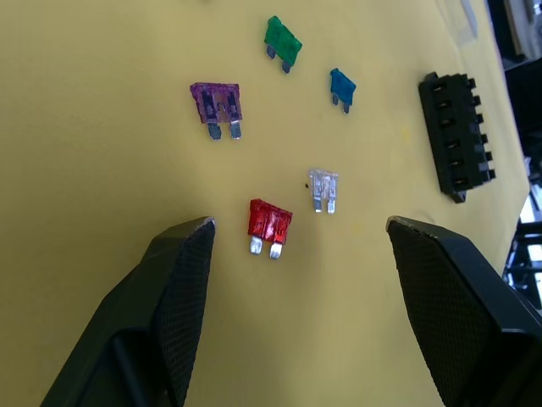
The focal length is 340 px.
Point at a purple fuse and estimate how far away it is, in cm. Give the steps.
Position in the image: (217, 99)
Opposite edges: (214, 83), (219, 139)
Apparent span = sqrt((219 - 214)**2 + (139 - 83)**2) = 56 px
Physical span ~ 2.0 cm
Distance from the camera = focal length * physical span / apparent span = 340 * 2.0 / 56 = 12.1 cm
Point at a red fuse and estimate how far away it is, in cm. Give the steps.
Position in the image: (269, 220)
Opposite edges: (260, 252), (272, 205)
Apparent span = sqrt((272 - 260)**2 + (252 - 205)**2) = 49 px
Physical span ~ 1.8 cm
Distance from the camera = focal length * physical span / apparent span = 340 * 1.8 / 49 = 12.5 cm
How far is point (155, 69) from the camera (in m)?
0.10
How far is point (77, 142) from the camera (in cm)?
8.5
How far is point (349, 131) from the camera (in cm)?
17.6
